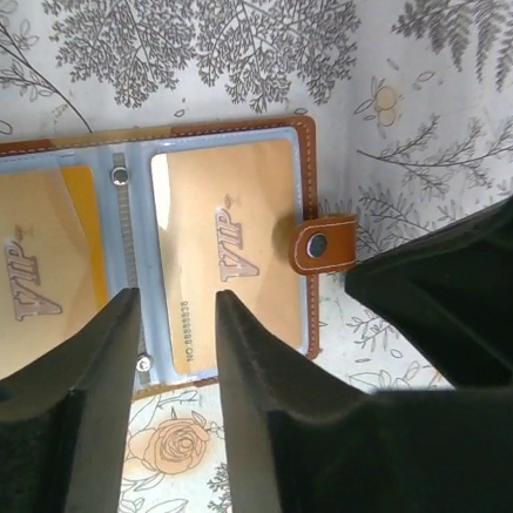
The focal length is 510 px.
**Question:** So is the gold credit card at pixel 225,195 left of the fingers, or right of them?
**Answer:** Right

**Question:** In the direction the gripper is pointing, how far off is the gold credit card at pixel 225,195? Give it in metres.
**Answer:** Roughly 0.054 metres

